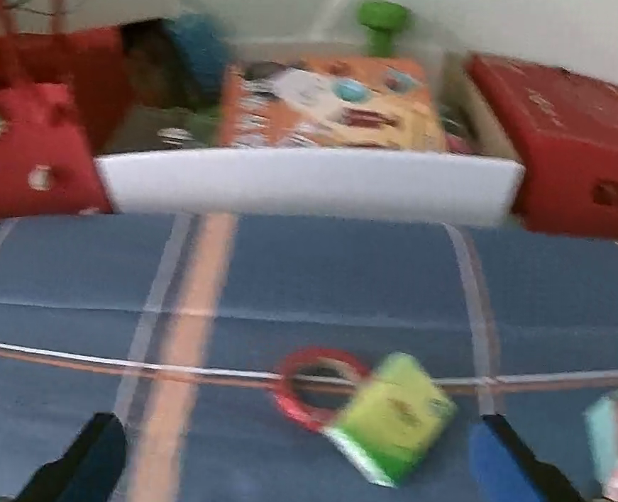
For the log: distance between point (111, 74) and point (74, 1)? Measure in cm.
It comes to 24.9 cm.
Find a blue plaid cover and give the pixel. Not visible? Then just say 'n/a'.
(297, 271)
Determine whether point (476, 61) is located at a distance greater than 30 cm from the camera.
Yes
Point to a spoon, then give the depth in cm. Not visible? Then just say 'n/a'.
n/a
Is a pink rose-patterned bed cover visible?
No
